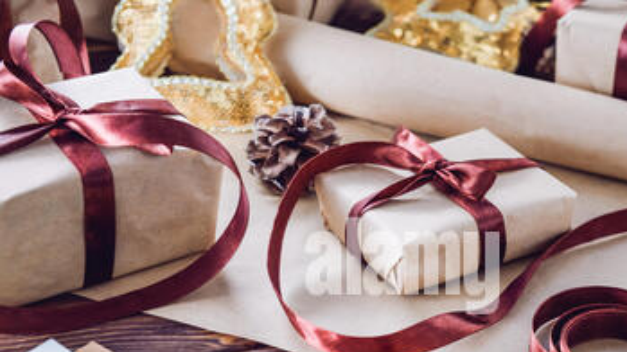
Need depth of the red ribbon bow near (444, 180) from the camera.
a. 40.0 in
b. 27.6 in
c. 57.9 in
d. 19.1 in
b

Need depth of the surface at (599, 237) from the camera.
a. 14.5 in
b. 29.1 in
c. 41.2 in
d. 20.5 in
b

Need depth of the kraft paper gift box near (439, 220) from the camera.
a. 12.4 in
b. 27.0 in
b

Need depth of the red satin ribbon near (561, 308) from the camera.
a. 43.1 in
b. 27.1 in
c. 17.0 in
b

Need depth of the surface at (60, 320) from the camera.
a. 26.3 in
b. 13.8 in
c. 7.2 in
a

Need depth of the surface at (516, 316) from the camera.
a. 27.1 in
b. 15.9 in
a

